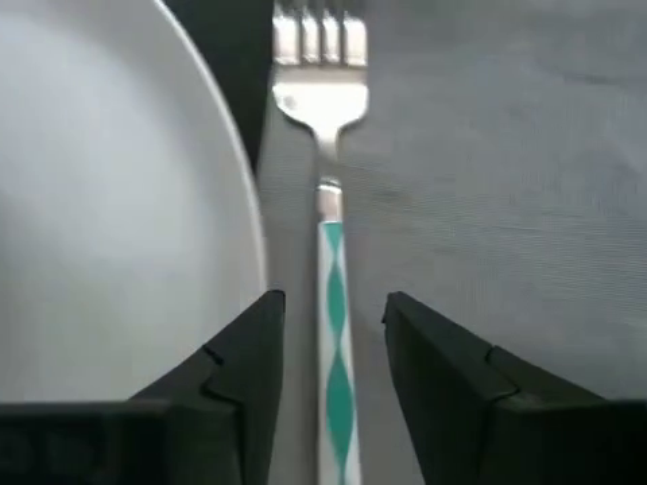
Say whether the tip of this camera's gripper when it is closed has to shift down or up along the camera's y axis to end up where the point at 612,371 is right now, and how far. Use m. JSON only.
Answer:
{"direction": "down", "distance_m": 0.023}

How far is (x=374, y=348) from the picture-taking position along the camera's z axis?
14.0 centimetres

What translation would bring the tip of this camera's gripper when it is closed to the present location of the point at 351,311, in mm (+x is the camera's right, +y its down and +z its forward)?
(3, 4, 30)

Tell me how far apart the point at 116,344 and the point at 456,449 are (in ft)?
0.34

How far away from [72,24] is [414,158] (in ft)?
0.38

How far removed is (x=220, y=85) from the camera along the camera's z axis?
5.52 inches

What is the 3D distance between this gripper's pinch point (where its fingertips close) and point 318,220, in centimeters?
3.8

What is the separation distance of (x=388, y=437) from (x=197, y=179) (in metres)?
0.10

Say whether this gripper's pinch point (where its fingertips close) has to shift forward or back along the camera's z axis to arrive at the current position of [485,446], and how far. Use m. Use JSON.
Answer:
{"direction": "back", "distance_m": 0.046}

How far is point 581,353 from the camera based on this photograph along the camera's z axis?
5.67 inches

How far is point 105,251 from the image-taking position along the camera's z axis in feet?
0.43

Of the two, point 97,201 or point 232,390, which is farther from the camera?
point 97,201

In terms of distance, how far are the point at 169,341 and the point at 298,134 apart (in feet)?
0.25

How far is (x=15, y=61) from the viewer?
13.3 cm

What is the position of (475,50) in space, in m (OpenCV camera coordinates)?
(0.050, -0.064, 0.148)

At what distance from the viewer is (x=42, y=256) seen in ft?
0.43

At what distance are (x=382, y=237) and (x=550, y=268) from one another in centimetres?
5.6

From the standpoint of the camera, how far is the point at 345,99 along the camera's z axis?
14.2 centimetres

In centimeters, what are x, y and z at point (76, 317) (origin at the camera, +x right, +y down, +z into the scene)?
(-7.6, 2.3, 13.1)

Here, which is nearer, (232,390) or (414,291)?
(232,390)

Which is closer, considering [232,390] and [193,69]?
[232,390]

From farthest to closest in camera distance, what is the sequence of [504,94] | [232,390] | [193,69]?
[504,94] > [193,69] > [232,390]

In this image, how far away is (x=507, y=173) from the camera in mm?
147

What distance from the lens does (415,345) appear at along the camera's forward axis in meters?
0.09

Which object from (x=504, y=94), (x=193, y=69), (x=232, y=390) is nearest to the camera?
(x=232, y=390)

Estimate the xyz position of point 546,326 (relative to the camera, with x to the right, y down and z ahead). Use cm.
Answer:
(7.2, 2.7, 14.4)

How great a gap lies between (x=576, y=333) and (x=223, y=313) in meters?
0.11
